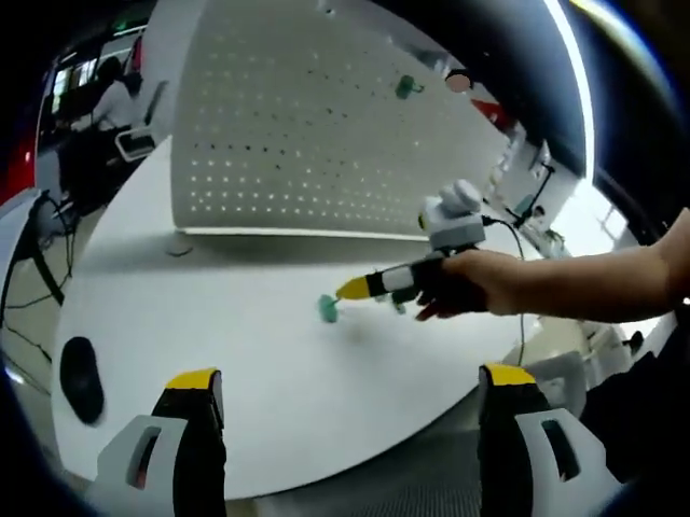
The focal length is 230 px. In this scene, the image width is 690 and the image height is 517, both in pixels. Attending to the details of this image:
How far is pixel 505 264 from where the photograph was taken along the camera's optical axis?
0.620 ft

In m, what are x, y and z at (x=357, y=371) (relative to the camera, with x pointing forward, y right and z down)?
(0.266, 0.011, 0.135)

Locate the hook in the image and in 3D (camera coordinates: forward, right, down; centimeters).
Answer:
(329, 310), at (31.8, -2.7, 6.6)

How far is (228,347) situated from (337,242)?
0.290 m

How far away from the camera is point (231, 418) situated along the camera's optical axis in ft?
0.555

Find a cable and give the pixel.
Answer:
[522, 324]

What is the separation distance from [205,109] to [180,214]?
172mm

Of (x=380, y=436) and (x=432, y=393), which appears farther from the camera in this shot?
(x=432, y=393)

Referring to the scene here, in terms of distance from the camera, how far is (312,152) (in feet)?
1.048

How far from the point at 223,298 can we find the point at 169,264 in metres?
0.111

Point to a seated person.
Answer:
(102, 103)

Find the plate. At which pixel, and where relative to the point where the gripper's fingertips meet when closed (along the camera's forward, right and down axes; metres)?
[313,129], offset (0.168, -0.049, -0.247)

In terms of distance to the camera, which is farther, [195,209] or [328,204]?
[328,204]

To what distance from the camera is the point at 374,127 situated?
324 mm

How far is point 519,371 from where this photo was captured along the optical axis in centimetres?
8.0

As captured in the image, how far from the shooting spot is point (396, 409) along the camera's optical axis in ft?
0.785

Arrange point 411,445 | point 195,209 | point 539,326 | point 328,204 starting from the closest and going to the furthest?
point 411,445
point 195,209
point 328,204
point 539,326

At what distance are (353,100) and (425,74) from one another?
0.468 feet

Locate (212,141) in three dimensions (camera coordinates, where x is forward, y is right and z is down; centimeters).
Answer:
(24.0, -18.5, -16.7)

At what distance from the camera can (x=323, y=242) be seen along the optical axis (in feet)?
1.433

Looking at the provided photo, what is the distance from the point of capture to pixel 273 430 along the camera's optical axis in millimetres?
178
